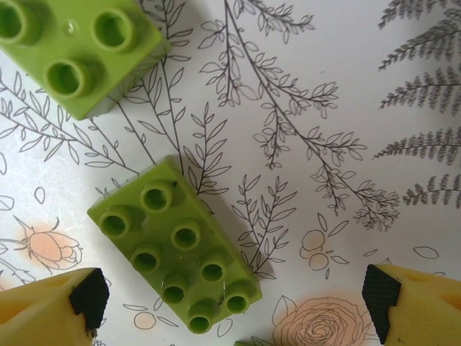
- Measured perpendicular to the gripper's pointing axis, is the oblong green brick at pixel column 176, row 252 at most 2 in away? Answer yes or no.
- yes
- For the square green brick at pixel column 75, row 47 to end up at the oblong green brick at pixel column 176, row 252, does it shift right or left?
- right
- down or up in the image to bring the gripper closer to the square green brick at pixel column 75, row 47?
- up
